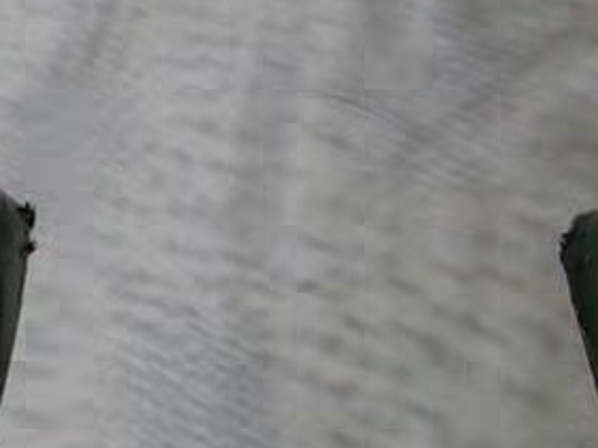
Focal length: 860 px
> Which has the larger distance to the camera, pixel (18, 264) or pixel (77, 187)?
Pixel (77, 187) is more distant.
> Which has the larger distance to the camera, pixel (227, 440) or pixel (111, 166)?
Pixel (111, 166) is more distant.
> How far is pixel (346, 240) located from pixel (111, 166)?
Straight line: 9.6 centimeters.
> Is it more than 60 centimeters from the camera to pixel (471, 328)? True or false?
false
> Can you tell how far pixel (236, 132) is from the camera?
I'd say 34.3 centimeters.
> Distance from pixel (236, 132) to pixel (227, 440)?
~12.4 centimeters
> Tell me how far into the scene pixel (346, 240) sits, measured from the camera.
It's roughly 31.7 centimeters from the lens.
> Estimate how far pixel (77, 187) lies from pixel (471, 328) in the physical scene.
Somewhere around 15.4 centimeters.
